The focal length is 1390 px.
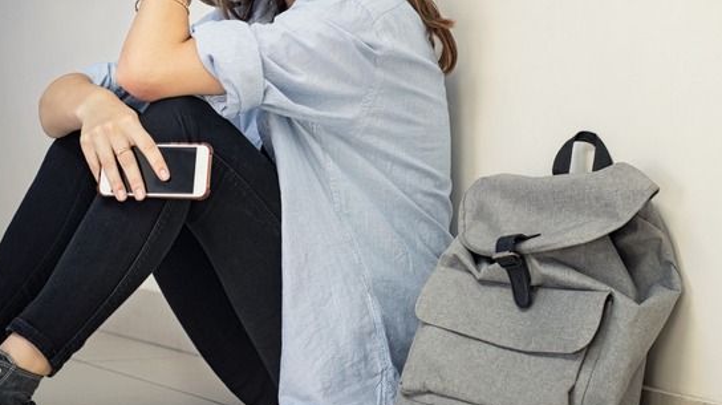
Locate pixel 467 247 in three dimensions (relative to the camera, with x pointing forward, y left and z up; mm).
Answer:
(1714, -132, -56)

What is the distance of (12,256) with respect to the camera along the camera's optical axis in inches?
67.5

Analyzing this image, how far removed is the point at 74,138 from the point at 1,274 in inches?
7.5

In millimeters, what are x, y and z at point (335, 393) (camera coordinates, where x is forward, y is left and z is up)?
(1789, 33, -244)

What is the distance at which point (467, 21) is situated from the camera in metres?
2.07

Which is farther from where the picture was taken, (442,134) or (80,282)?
(442,134)

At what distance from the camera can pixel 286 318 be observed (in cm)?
176

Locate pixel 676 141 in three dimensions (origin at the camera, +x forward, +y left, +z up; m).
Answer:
(1.73, -0.39, 0.08)

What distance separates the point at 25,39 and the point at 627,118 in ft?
6.52

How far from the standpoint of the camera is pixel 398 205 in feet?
6.19

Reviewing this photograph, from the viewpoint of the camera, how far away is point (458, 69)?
2.08 m

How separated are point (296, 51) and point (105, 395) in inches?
31.2

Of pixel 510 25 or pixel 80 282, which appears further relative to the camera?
pixel 510 25

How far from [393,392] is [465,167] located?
0.40 meters

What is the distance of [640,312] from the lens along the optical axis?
62.8 inches

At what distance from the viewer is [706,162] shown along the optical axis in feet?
5.54

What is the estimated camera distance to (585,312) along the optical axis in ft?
5.19

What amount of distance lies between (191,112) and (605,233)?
1.69ft

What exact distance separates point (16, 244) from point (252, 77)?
1.18ft

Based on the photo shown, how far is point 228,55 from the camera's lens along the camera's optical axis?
1656mm
